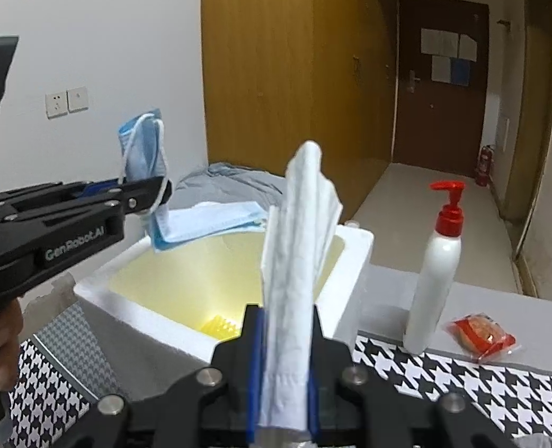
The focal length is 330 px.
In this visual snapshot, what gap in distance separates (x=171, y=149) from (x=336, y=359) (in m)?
1.497

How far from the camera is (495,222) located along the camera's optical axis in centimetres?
226.2

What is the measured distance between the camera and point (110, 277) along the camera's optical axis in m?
0.215

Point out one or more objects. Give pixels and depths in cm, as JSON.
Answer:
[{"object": "black-and-white houndstooth cloth", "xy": [491, 394], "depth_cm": 26.2}, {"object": "white pump bottle", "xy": [435, 272], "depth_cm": 28.7}, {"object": "foam box", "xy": [227, 272], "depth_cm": 33.9}, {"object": "face mask", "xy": [142, 148], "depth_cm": 19.0}, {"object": "small red packet", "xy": [484, 336], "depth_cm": 31.6}, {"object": "folded white paper towel", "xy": [297, 250], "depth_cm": 10.7}]

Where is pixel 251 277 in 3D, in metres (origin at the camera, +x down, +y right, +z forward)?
(0.054, -0.025, 0.328)

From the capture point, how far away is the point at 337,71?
4.979ft

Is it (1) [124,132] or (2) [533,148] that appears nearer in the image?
(1) [124,132]

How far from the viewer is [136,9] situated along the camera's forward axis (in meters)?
1.025

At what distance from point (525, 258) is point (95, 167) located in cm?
234.5

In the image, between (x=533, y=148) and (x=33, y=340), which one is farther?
(x=533, y=148)

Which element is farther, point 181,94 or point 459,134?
point 459,134

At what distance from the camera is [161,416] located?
6.0 centimetres

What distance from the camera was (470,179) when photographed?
10.541 feet

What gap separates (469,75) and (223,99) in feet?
9.510

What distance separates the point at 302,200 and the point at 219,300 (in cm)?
25.8

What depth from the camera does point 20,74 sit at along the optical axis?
2.340ft

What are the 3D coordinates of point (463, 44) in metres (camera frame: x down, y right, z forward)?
(-1.976, 2.031, 2.701)

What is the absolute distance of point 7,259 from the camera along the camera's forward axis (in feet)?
0.288
